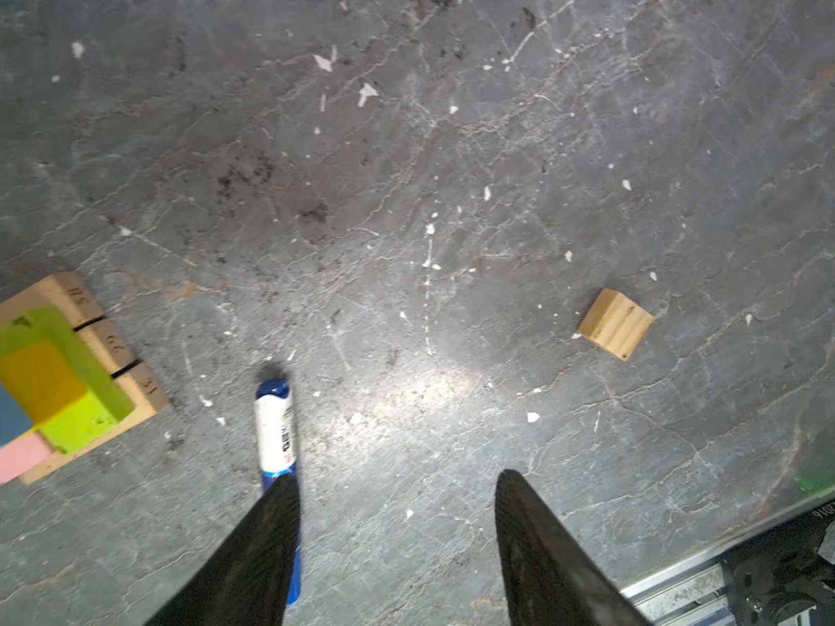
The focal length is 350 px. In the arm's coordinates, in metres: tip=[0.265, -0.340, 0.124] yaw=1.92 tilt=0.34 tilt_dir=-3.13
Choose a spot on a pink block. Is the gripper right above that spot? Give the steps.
Pink block: pixel (28, 448)
Going straight down, the gripper lands at: (372, 360)
Error right in the picture ≈ -0.161 m
Error up in the picture ≈ -0.023 m
Picture right, in the arm's axes = (cos(yaw), sin(yaw)) = (cos(1.92), sin(1.92)) = (-0.342, 0.940)
Picture up, in the arm's axes = (-sin(yaw), cos(yaw)) = (-0.940, -0.342)
Move = error right × picture right + error up × picture up = -0.161 × (-0.342, 0.940) + (-0.023) × (-0.940, -0.342) = (0.077, -0.143) m
Goal = tip + move = (0.265, -0.340) + (0.077, -0.143) = (0.342, -0.483) m
Distance to move = √(0.077² + (-0.143)²) = 0.162 m
Lined up (within 0.02 m)? 0.162 ≥ 0.02, so no
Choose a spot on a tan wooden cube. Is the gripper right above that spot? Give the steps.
Tan wooden cube: pixel (616, 322)
Going straight down, the gripper lands at: (372, 360)
Error right in the picture ≈ 0.141 m
Error up in the picture ≈ 0.020 m
Picture right, in the arm's axes = (cos(yaw), sin(yaw)) = (cos(1.92), sin(1.92)) = (-0.342, 0.940)
Picture up, in the arm's axes = (-sin(yaw), cos(yaw)) = (-0.940, -0.342)
Move = error right × picture right + error up × picture up = 0.141 × (-0.342, 0.940) + 0.020 × (-0.940, -0.342) = (-0.067, 0.126) m
Goal = tip + move = (0.265, -0.340) + (-0.067, 0.126) = (0.198, -0.214) m
Distance to move = √((-0.067)² + 0.126²) = 0.143 m
Lined up (within 0.02 m)? 0.143 ≥ 0.02, so no
